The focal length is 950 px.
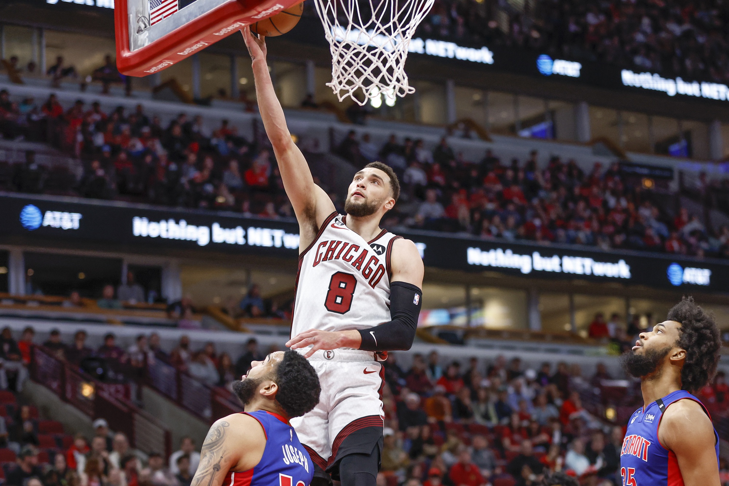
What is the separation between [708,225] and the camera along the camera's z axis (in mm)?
25531

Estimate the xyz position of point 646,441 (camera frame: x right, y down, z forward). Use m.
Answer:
(1.29, 0.91, 4.32)

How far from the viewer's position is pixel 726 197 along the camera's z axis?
26.2 m

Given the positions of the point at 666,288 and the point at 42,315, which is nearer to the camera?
the point at 42,315

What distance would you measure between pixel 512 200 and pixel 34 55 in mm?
11422

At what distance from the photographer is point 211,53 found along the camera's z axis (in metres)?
23.6

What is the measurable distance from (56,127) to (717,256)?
51.3 feet

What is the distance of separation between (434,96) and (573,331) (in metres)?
7.58

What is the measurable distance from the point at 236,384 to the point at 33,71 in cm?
1823

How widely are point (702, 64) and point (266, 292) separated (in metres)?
14.6

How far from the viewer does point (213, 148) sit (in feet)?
62.4

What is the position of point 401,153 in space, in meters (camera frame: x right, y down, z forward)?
(0.85, -2.04, 21.56)

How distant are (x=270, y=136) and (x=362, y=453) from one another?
1596mm

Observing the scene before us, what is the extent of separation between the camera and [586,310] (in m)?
26.0

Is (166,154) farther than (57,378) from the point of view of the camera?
Yes

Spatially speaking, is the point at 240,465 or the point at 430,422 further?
the point at 430,422

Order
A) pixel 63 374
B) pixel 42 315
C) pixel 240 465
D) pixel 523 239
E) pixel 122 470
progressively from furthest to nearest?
1. pixel 523 239
2. pixel 42 315
3. pixel 63 374
4. pixel 122 470
5. pixel 240 465

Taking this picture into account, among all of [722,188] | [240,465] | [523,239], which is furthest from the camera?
[722,188]

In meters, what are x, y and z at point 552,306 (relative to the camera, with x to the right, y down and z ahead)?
(5.11, 1.73, 25.73)

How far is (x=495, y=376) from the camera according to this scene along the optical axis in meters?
17.5

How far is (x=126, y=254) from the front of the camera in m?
19.7

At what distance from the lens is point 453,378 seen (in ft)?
55.6

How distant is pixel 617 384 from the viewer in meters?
19.5
